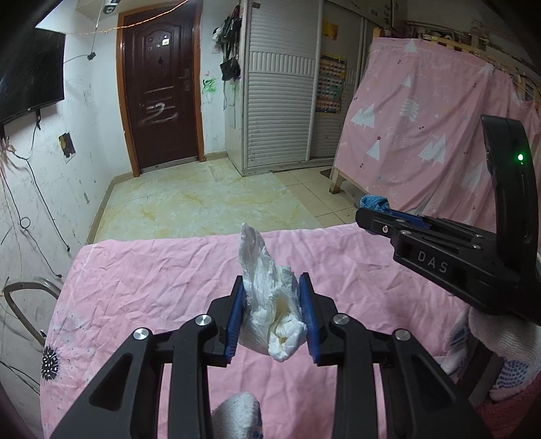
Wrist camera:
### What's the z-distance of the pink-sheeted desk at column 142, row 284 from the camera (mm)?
210 mm.

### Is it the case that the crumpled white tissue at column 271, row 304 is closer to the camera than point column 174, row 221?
Yes.

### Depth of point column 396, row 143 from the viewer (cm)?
114 cm.

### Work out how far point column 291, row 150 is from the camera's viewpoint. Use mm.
2057 mm.

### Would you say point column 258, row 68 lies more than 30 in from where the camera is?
Yes.

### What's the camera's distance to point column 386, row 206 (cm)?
16 cm.

